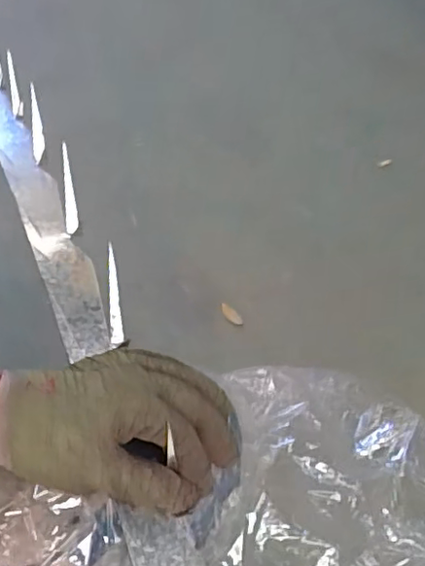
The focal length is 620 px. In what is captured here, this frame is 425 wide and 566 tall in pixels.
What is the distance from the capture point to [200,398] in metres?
0.405

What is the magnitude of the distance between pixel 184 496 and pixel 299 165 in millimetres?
1220

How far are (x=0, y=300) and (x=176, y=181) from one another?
51.8 cm

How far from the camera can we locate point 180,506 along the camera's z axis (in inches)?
14.96

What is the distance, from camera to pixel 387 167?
1.587 metres

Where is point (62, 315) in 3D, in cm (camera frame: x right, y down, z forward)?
(-12.0, 2.7, 48.1)

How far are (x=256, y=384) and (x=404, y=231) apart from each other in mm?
1058

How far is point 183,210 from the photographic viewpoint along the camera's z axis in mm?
1489

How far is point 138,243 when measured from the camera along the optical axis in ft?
4.474

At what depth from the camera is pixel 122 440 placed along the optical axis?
373 millimetres

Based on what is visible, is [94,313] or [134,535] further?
[94,313]

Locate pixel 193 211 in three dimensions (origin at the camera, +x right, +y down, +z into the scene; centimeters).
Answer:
(-5.4, -15.4, 149.2)

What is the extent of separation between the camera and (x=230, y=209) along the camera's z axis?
153.5cm

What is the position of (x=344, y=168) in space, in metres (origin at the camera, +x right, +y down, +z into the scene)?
(0.287, -0.243, 1.527)

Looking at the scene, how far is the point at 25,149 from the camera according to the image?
686 mm

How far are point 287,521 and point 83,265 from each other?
0.886 ft

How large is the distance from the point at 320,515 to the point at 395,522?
53 millimetres

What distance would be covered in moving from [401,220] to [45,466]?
129.1 cm

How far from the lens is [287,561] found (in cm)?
47.9
